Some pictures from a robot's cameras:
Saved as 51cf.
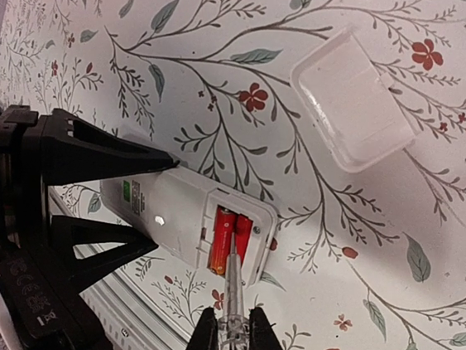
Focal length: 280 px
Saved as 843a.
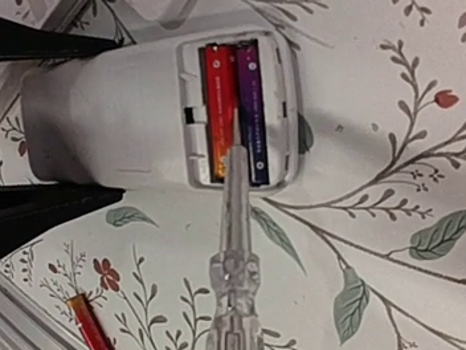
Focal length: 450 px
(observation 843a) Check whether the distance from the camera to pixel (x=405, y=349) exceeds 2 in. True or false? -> true
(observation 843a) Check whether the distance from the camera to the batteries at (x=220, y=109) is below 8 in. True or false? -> true
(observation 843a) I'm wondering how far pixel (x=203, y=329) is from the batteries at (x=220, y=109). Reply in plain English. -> The distance is about 3.9 in.
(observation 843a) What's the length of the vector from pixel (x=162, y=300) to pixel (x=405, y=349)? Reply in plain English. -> About 4.2 in, straight-line.
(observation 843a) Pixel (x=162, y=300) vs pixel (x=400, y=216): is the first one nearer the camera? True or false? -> false
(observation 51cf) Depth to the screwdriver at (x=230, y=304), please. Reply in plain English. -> About 3.6 in.
